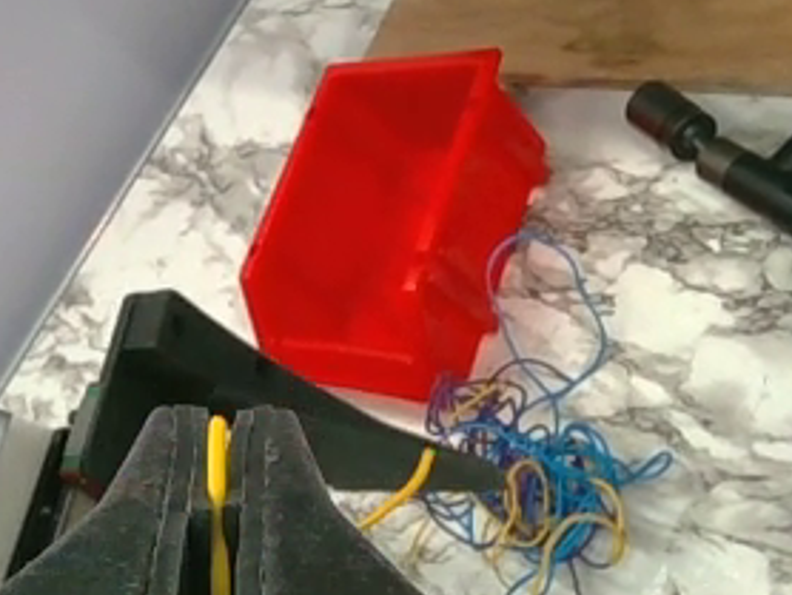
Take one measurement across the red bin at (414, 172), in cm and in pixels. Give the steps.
Physical span ≈ 12.5 cm
Edge pixels: (284, 175), (494, 246)
Span in the image = sqrt((494 - 284)^2 + (246 - 175)^2) = 222 px
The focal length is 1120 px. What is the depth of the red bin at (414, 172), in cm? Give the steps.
Depth = focal length * physical span / span in the image = 1120 * 12.5 / 222 = 63.1 cm
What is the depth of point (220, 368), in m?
0.331
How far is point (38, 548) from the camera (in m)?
0.297
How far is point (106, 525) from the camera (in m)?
0.099
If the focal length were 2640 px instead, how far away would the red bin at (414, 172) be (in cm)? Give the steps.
Depth = focal length * physical span / span in the image = 2640 * 12.5 / 222 = 148.6 cm
